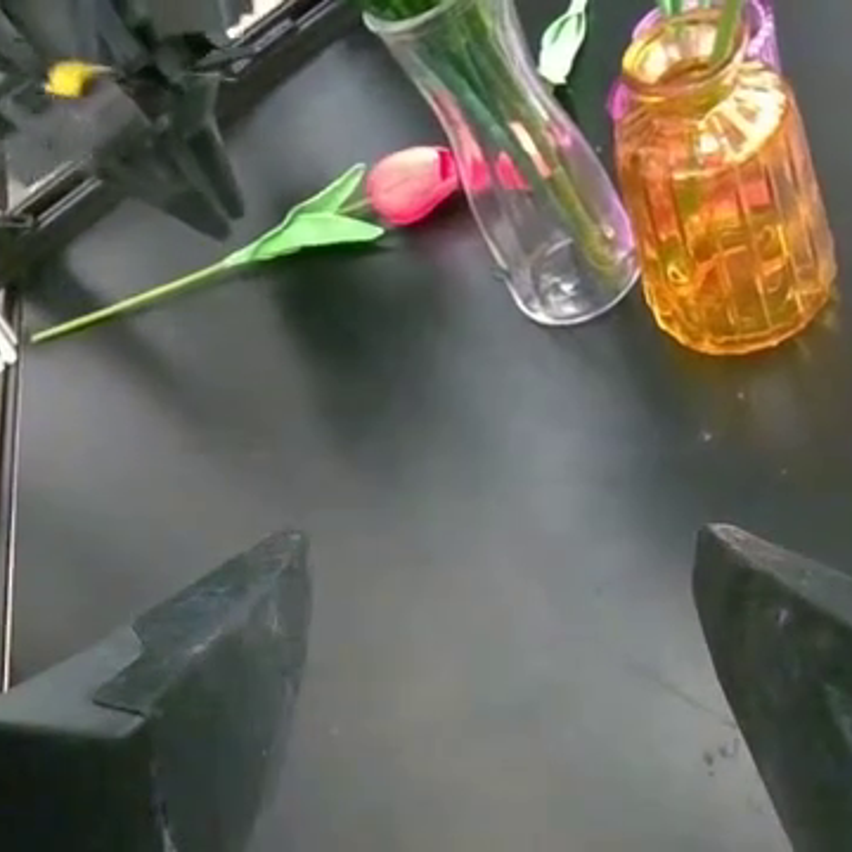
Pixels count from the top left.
Question: From the wrist camera's view, if the gripper slides left, is it moving toward or away from the yellow vase?
Answer: away from

Question: Would the green leaf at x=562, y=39 have to move rightward in the picture to reach its centre?
Answer: no

Question: Does the yellow vase fail to be farther from the camera than the green leaf?
Answer: yes

Question: If a line-scan sensor read this frame column by column starting from the right edge, which would it capture first, the yellow vase or the green leaf?
Answer: the yellow vase

Question: With fake shallow focus locked on the nearest part of the scene, which of the yellow vase or the green leaf would look crisper?
Answer: the yellow vase

